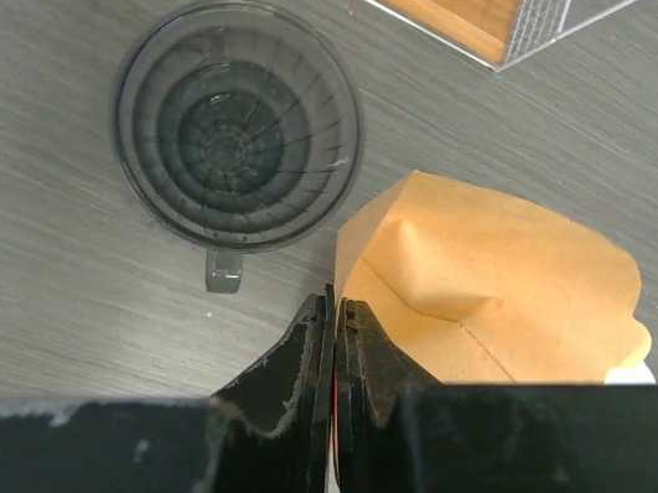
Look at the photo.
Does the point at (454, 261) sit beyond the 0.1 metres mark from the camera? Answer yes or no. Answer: Yes
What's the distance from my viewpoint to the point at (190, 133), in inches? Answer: 10.5 inches
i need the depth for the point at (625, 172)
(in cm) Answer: 51.7 centimetres
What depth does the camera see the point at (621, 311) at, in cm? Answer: 16.6 centimetres
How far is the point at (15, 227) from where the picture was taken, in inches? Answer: 13.8 inches
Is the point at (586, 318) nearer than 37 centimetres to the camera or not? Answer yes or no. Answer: Yes
